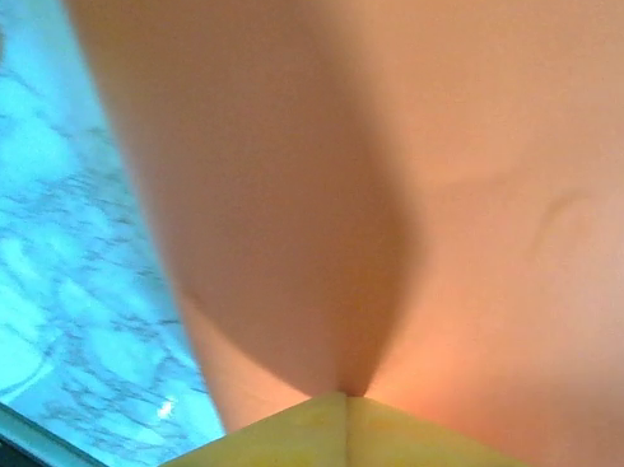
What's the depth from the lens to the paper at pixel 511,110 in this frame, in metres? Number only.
0.065

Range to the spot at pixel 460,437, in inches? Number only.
2.8

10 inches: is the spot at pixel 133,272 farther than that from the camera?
no

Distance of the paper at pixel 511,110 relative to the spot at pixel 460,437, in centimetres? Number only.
4.7

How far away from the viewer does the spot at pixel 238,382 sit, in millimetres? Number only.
135

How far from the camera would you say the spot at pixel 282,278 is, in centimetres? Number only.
10.6

